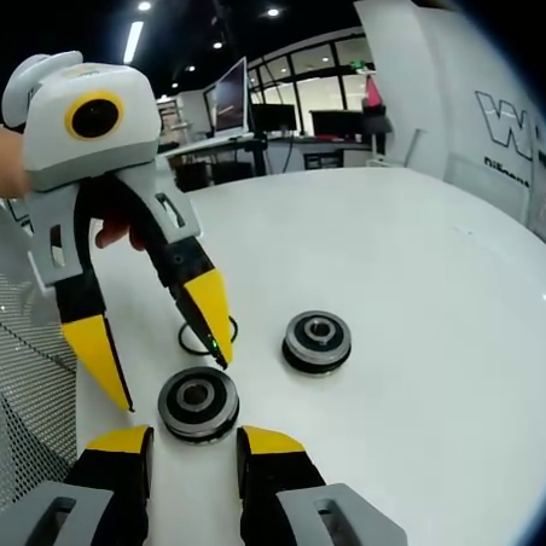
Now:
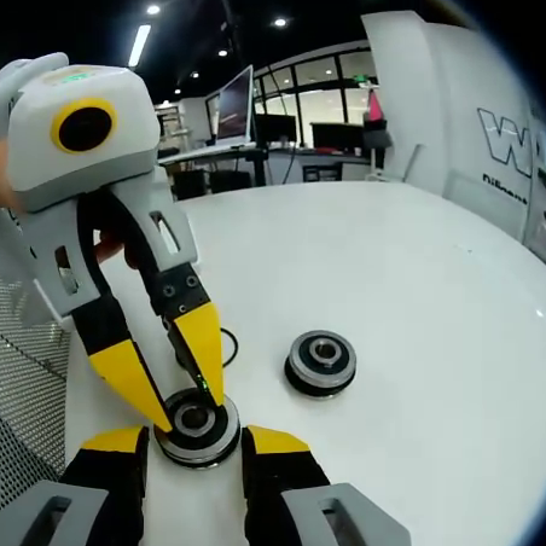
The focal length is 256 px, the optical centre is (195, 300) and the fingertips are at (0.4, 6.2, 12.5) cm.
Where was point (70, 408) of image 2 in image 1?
[79, 403]
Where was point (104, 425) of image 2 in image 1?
[110, 423]
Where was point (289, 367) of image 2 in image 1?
[285, 346]
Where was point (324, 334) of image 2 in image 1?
[319, 313]
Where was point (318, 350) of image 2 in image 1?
[313, 329]
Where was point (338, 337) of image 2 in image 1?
[333, 316]
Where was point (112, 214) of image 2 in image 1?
[119, 196]
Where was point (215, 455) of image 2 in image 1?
[216, 429]
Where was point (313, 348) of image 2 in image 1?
[308, 327]
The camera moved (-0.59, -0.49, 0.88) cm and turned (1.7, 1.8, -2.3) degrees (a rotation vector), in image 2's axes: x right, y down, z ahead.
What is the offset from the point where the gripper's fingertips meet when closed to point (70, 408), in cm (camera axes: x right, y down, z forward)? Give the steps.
Match in image 1: (79, 403)
Lens distortion: too large to triangulate
Depth by eye ≈ 14.3 cm
Right of the camera ≈ -8.2 cm
Down from the camera ≈ 7.1 cm
Offset = (right, down, depth) - fingertips = (-8.2, 7.1, 14.3) - (0.4, 6.2, 12.5) = (-8.6, 0.9, 1.8) cm
Between the fingers? no
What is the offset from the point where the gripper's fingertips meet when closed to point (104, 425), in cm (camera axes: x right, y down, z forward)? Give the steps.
Match in image 1: (110, 423)
Lens distortion: too large to triangulate
Depth by eye ≈ 13.2 cm
Right of the camera ≈ -5.4 cm
Down from the camera ≈ 7.4 cm
Offset = (right, down, depth) - fingertips = (-5.4, 7.4, 13.2) - (0.4, 6.2, 12.5) = (-5.8, 1.2, 0.7) cm
Between the fingers? no
